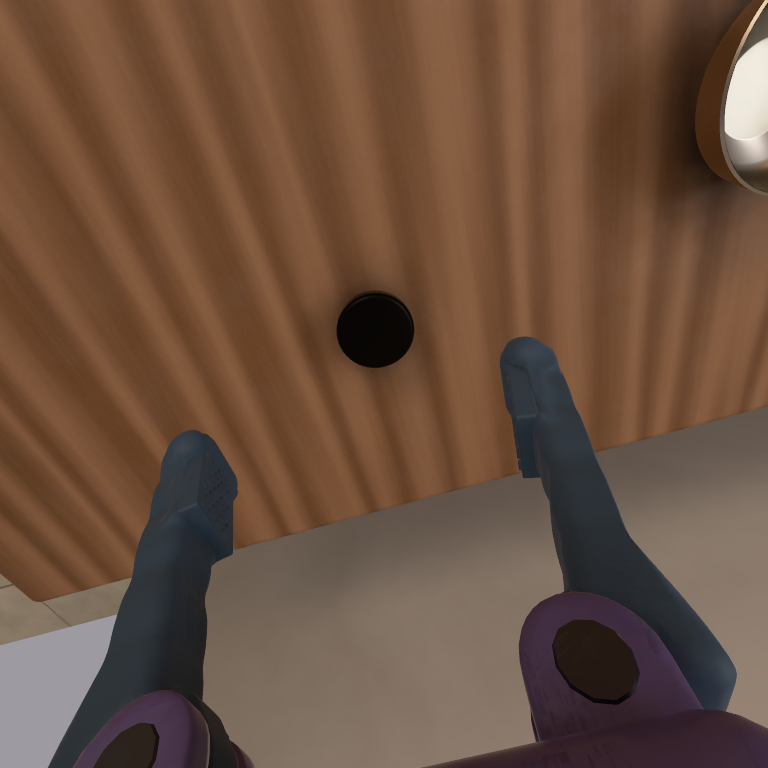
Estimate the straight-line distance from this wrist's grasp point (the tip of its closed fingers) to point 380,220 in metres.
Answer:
0.20

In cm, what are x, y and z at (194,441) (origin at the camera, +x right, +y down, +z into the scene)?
(-6.2, 1.9, 12.3)

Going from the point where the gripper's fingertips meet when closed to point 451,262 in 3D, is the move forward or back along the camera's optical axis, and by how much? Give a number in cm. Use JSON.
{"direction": "forward", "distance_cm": 16.4}

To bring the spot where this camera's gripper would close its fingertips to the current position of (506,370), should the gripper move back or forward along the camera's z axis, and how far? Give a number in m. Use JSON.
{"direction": "back", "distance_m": 0.018}

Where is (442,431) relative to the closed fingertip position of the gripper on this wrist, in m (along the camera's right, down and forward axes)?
(0.067, 0.036, 0.238)

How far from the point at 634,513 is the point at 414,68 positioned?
3.590ft

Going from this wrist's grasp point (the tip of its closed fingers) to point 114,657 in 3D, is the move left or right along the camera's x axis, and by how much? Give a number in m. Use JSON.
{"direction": "left", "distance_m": 0.041}

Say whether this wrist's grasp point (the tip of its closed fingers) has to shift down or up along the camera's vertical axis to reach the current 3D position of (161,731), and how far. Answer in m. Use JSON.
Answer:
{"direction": "down", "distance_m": 0.037}

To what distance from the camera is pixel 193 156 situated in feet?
0.83

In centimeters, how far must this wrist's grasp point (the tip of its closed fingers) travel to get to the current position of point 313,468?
26.4

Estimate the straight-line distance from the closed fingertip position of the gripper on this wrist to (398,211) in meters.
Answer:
0.20

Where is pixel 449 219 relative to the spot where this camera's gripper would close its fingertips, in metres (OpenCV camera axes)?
(0.058, -0.137, 0.149)

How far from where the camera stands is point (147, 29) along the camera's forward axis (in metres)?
0.22

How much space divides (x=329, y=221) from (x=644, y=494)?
3.652ft

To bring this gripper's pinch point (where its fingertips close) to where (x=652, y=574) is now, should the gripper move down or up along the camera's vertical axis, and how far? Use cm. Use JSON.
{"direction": "down", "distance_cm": 1.6}

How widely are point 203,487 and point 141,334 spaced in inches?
9.99

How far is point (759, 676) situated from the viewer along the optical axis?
2.119 feet

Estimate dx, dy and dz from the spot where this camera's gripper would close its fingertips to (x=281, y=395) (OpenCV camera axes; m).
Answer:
(-0.085, -0.001, 0.205)

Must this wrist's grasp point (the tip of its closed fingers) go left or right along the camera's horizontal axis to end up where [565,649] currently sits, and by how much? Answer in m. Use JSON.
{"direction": "right", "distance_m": 0.032}

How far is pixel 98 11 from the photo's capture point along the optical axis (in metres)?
0.22
